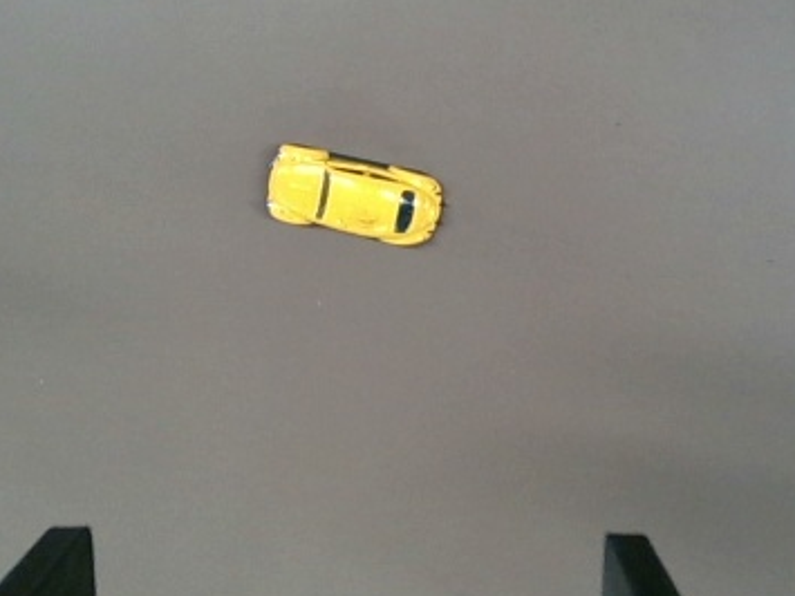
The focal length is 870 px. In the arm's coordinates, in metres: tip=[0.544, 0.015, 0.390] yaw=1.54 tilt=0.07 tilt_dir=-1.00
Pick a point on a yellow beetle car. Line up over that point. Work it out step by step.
Yellow beetle car: pixel (359, 198)
Going straight down, the gripper lands at: (424, 239)
Error right in the picture ≈ -0.038 m
Error up in the picture ≈ 0.028 m
Picture right, in the arm's axes = (cos(yaw), sin(yaw)) = (cos(1.54), sin(1.54)) = (0.031, 1.000)
Picture up, in the arm's axes = (-sin(yaw), cos(yaw)) = (-1.000, 0.031)
Move = error right × picture right + error up × picture up = -0.038 × (0.031, 1.000) + 0.028 × (-1.000, 0.031) = (-0.029, -0.037) m
New position = tip + move = (0.544, 0.015) + (-0.029, -0.037) = (0.515, -0.022) m
Distance to move = √((-0.029)² + (-0.037)²) = 0.047 m
Lined up before the move (within 0.02 m)? 0.047 ≥ 0.02, so no
